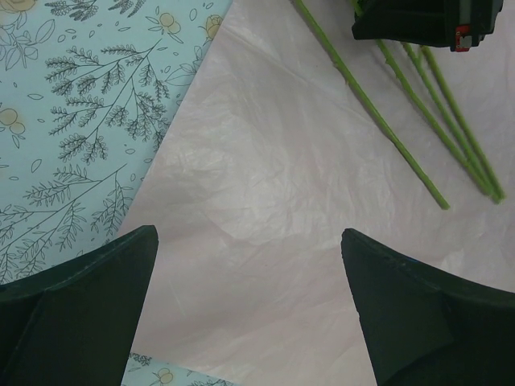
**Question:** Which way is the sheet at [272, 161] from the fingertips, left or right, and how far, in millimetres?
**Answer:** Best guess: 19 millimetres to the right.

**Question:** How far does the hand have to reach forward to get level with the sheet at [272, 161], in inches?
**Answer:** That'd be 4.6 inches.

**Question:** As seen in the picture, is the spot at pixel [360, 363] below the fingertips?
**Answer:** Yes.

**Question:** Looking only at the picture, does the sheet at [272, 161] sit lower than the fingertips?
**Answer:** No.

